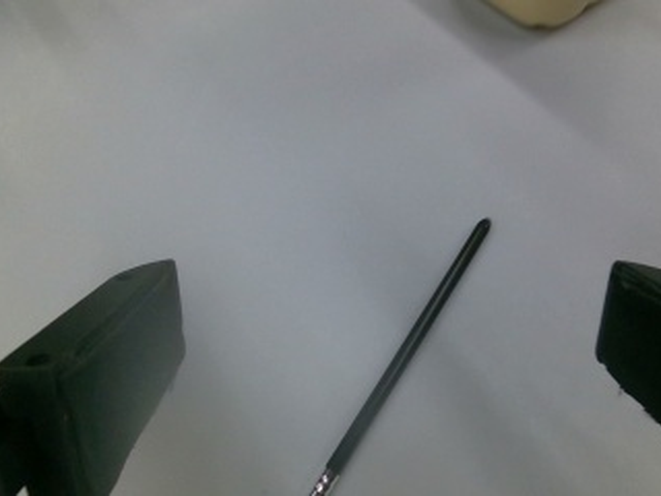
Does the gap between the lens and the point at (x=69, y=474) exceed 10 cm? (yes/no)
no
please estimate depth for the handle @ (x=418, y=342)
about 17.1 cm
Of the point at (x=315, y=172) and the point at (x=133, y=112), is the latter farther from the camera? (yes/no)
yes
From this vantage point, how far off is the point at (x=158, y=346)?
about 8.2 cm
Looking at this photo, what's the depth of the point at (x=589, y=451)?
about 14.9 cm
